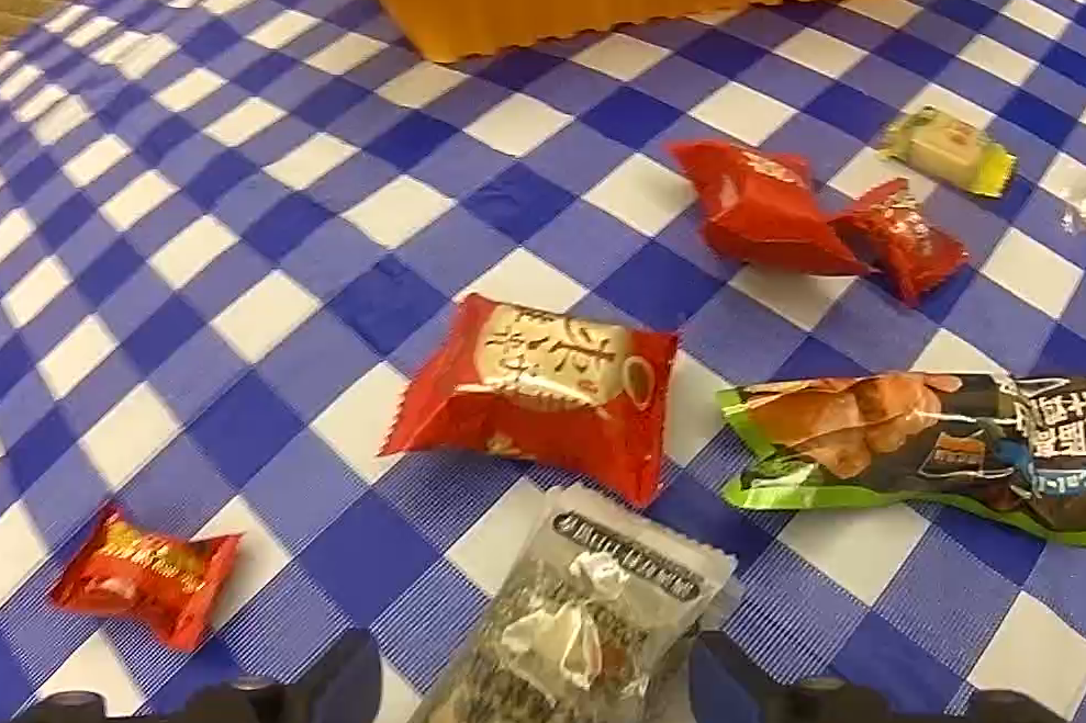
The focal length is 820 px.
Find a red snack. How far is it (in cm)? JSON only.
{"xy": [533, 384], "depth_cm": 17.8}
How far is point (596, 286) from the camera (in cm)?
22.9
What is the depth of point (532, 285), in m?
0.232
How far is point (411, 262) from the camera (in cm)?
24.3
